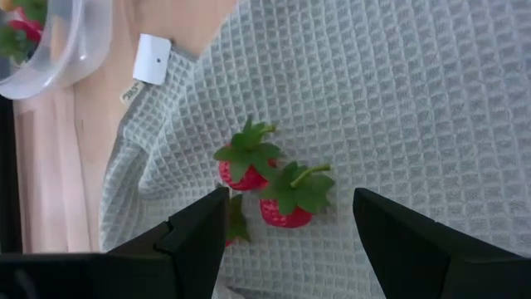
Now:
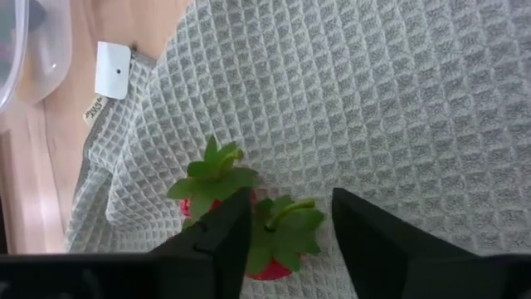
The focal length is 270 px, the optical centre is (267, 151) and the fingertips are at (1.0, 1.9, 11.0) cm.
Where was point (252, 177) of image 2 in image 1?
[275, 152]
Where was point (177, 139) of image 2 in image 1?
[213, 118]
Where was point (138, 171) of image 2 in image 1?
[177, 144]
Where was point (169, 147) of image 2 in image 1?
[205, 125]
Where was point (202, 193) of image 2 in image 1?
[239, 160]
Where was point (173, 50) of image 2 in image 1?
[217, 45]
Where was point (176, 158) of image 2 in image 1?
[210, 134]
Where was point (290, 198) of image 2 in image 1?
[308, 167]
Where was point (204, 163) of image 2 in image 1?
[243, 134]
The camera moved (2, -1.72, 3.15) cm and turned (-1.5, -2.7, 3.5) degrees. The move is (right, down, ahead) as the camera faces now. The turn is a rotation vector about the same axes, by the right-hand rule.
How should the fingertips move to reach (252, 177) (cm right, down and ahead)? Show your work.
Match in image 1: (275, 152)
Lens distortion: small
With the camera's turn undone = (275, 152) rotated by (1.5, 2.7, -3.5) degrees = (288, 144)
Disparity in x = 288 − 252 = 36 px
Pixels from centre = 288 − 267 = 21 px
Depth = (focal length × move right − pixels from centre × move ahead) / disparity = (270 × 2 − 21 × 3.15) / 36 = (540 − 66.15) / 36 = 473.85 / 36 = 13.2 cm
Right of the camera = (x − centre x) × depth / focal length = (252 − 267) × 13.2 / 270 = -0.7 cm
Down from the camera = (y − centre y) × depth / focal length = (177 − 151) × 13.2 / 270 = 1.3 cm
From the fingertips = (right, down, depth) − fingertips = (-0.7, 1.3, 13.2) − (1.0, 1.9, 11.0) = (-1.7, -0.6, 2.2) cm
Would the fingertips close on that exact spot? no
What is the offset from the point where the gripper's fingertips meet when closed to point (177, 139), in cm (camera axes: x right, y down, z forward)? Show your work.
Match in image 1: (213, 118)
Lens distortion: small
With the camera's turn undone = (213, 118) rotated by (1.5, 2.7, -3.5) degrees = (224, 114)
Disparity in x = 224 − 177 = 47 px
Pixels from centre = 224 − 267 = -43 px
Depth = (focal length × move right − pixels from centre × move ahead) / disparity = (270 × 2 − (-43) × 3.15) / 47 = (540 − (-135.45)) / 47 = 675.45 / 47 = 14.4 cm
Right of the camera = (x − centre x) × depth / focal length = (177 − 267) × 14.4 / 270 = -4.8 cm
Down from the camera = (y − centre y) × depth / focal length = (139 − 151) × 14.4 / 270 = -0.6 cm
From the fingertips = (right, down, depth) − fingertips = (-4.8, -0.6, 14.4) − (1.0, 1.9, 11.0) = (-5.8, -2.5, 3.4) cm
Would the fingertips close on that exact spot? no
